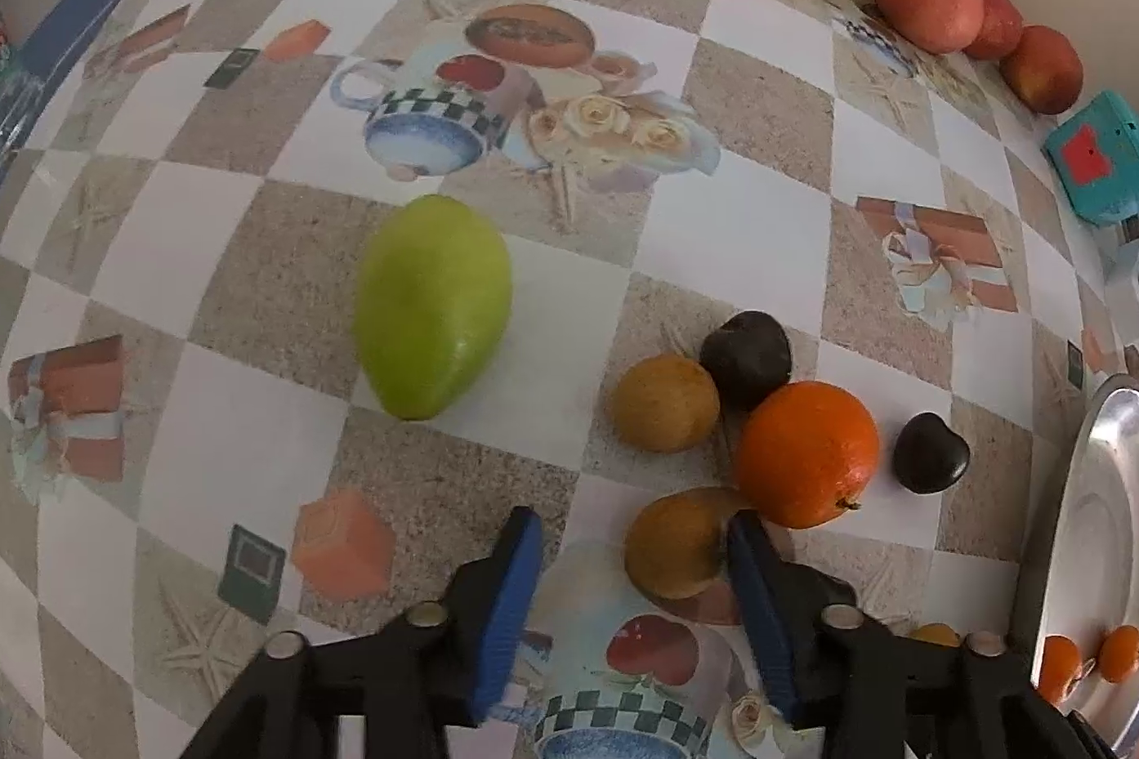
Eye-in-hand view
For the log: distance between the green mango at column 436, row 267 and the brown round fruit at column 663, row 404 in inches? 2.4 inches.
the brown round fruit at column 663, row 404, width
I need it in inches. 1.1 inches.
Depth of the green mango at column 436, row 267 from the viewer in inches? 4.0 inches.
